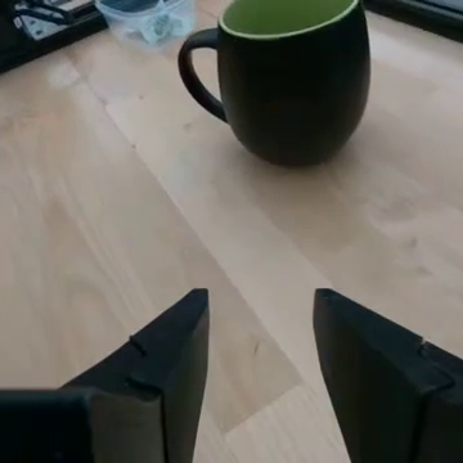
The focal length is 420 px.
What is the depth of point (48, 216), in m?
0.334
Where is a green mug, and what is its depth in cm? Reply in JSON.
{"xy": [293, 70], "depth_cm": 23.8}
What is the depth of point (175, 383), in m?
0.065
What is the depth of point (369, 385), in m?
0.074
